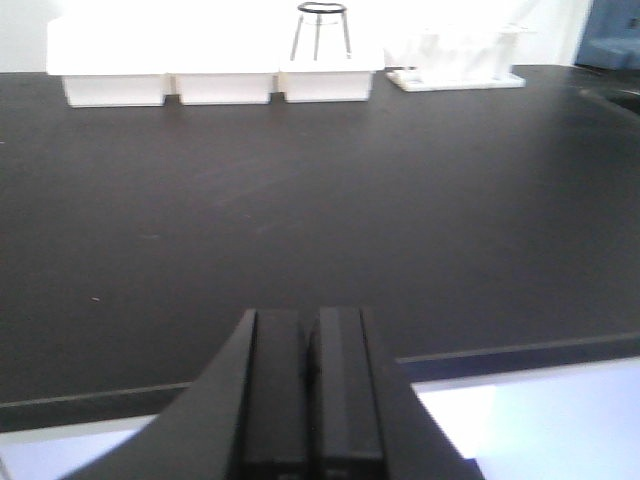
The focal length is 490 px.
Query: Checking: how far is the spot at (367, 390) from my camera right now? Give it in meters. Just the number.
Result: 0.085
Query: How much extra distance from the camera does the spot at (600, 28) have compared with the spot at (117, 218)? Give it in meters. Just the number.
Result: 0.522
Query: Is the spot at (500, 233) or is the spot at (237, 23) the farther one from the camera?
Result: spot at (237, 23)
